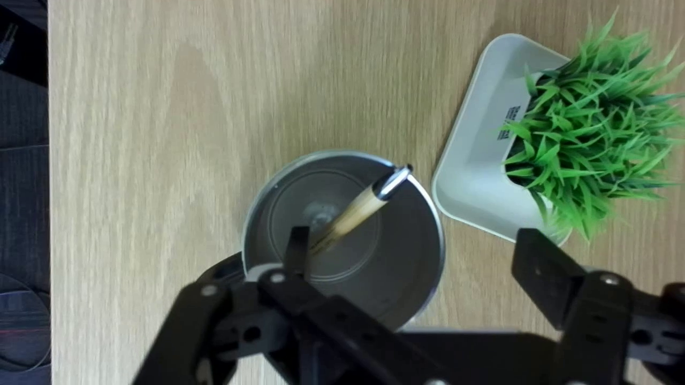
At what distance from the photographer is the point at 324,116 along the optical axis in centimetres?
26.6

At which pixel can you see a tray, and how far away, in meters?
[465, 176], 0.283 meters

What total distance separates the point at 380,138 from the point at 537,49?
0.13 meters

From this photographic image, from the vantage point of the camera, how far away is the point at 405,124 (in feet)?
0.90

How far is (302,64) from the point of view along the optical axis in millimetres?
262

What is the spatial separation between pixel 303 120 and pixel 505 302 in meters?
0.20

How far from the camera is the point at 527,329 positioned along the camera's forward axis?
0.30 metres

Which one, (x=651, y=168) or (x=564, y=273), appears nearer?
(x=564, y=273)

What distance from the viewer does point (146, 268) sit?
0.26 metres

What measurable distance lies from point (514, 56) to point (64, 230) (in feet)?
1.06

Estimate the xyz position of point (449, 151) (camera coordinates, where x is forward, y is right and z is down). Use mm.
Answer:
(273, 74, -30)

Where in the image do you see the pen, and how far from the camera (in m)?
[357,209], 0.181 m

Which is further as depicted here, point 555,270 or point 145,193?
point 145,193

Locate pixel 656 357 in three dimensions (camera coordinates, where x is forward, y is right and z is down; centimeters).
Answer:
(11.4, 9.1, 4.8)

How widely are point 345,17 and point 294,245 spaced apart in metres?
0.19

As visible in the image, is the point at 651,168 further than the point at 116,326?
No

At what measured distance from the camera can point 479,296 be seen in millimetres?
291

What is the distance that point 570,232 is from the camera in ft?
0.98

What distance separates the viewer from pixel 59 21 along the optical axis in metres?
0.24
